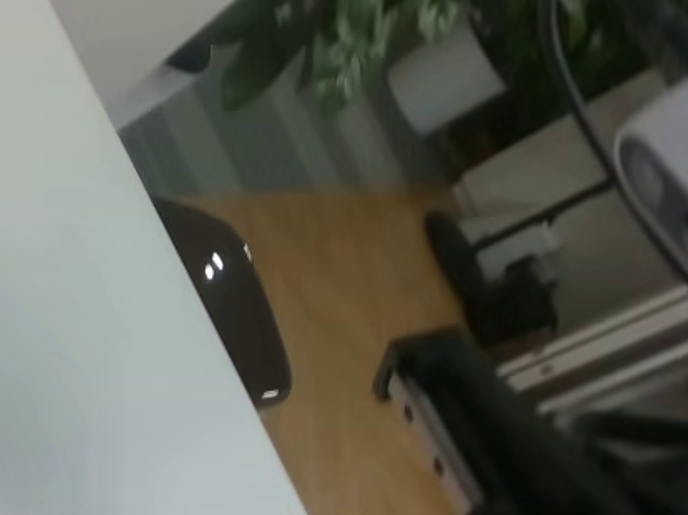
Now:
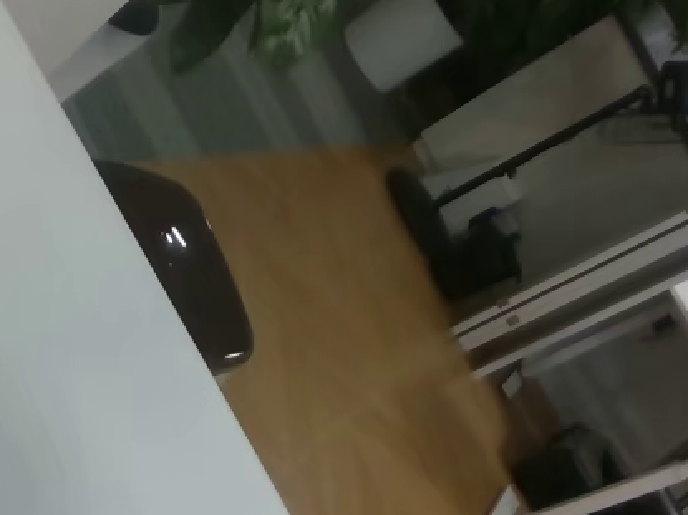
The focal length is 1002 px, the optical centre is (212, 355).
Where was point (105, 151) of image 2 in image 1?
[151, 186]
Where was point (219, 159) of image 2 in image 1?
[260, 196]
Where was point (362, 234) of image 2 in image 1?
[398, 275]
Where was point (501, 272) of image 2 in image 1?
[537, 320]
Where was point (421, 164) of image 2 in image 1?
[460, 208]
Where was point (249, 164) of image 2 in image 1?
[289, 202]
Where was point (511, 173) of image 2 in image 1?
[550, 219]
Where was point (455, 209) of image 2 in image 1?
[492, 254]
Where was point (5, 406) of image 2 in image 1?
[65, 437]
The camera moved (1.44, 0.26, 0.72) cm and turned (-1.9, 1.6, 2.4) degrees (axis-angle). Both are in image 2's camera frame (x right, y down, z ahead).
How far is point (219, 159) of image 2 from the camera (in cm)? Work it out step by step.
Match in image 1: (260, 196)
Lens distortion: small
Without the rotation = (260, 196) rotated by (1.9, -1.6, -2.4) degrees = (225, 161)
Shift in x = 225 - 219 = 6 px, too small to triangulate
Estimated depth ≈ 255.3 cm
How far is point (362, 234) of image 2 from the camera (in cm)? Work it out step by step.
Match in image 1: (398, 275)
Lens distortion: small
Without the rotation = (398, 275) rotated by (1.9, -1.6, -2.4) degrees = (366, 235)
Shift in x = 366 - 362 = 4 px, too small to triangulate
Estimated depth ≈ 305.3 cm
